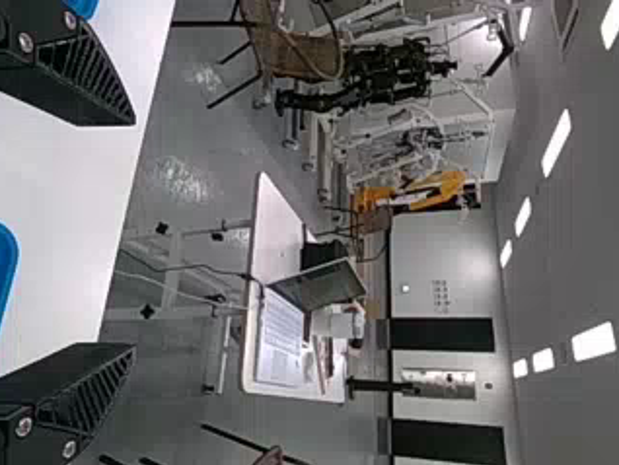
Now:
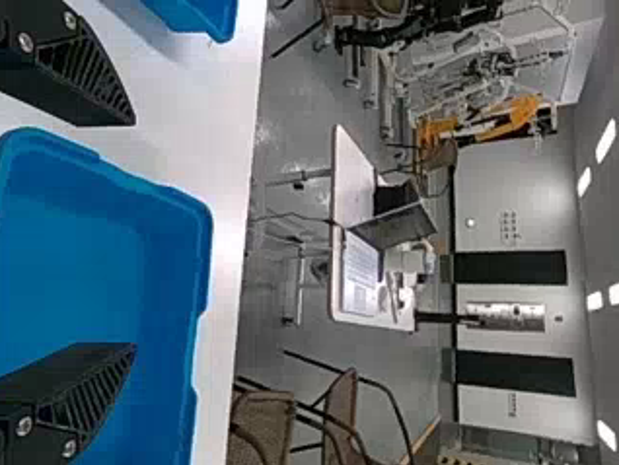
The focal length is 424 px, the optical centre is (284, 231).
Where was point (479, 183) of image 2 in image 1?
[413, 250]
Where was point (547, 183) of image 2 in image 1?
[474, 253]
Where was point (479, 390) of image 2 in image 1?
[416, 462]
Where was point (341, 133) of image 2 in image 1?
[266, 181]
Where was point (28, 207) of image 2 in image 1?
out of view
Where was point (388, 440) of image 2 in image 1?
out of view
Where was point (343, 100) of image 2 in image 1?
[281, 159]
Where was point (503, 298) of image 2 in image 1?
[436, 365]
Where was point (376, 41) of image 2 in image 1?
[315, 106]
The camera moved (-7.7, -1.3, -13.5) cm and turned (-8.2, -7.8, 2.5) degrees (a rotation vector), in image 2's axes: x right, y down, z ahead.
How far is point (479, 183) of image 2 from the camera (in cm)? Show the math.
Match in image 1: (413, 250)
Lens distortion: small
Without the rotation = (413, 250) rotated by (8.2, 7.8, -2.5) degrees = (480, 181)
Shift in y = 181 - 183 = -2 px, too small to triangulate
Depth by eye ≈ 743.0 cm
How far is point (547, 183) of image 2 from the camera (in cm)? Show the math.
Match in image 1: (474, 253)
Lens distortion: small
Without the rotation = (474, 253) rotated by (8.2, 7.8, -2.5) degrees = (549, 181)
Shift in x = 549 - 547 = 2 px, too small to triangulate
Depth by eye ≈ 695.3 cm
